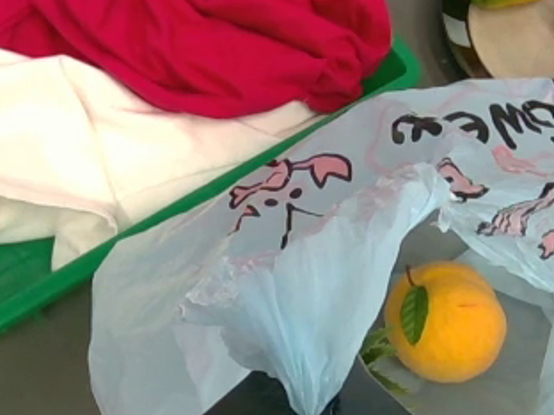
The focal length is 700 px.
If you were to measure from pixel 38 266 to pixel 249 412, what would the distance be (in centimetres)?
38.0

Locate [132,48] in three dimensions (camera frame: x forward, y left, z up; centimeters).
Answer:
(46.5, 9.4, 10.4)

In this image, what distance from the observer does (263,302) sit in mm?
113

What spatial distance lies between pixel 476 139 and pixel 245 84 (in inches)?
7.80

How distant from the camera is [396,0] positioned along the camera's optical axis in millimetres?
601

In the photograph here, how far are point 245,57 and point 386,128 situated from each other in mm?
188

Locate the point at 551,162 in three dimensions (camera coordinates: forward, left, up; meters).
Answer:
(0.323, -0.130, 0.021)

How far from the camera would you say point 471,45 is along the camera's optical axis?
57.9 centimetres

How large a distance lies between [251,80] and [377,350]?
0.20 m

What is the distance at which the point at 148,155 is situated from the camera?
46.0 centimetres

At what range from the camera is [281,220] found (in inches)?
10.91

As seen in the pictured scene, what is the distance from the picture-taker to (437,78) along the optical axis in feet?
1.89

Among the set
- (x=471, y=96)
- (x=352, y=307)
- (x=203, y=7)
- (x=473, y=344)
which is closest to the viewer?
(x=352, y=307)

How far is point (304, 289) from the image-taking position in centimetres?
11.4

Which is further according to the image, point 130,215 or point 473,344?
point 130,215

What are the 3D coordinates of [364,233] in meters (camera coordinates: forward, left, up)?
(0.127, -0.016, -0.005)

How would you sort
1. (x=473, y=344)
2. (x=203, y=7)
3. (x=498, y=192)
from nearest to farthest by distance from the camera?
(x=498, y=192), (x=473, y=344), (x=203, y=7)

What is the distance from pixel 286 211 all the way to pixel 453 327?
17.8cm

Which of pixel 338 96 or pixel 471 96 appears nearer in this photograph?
pixel 471 96

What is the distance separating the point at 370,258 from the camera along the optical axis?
0.12 metres

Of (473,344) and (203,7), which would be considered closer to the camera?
(473,344)

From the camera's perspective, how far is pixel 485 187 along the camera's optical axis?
0.29 meters
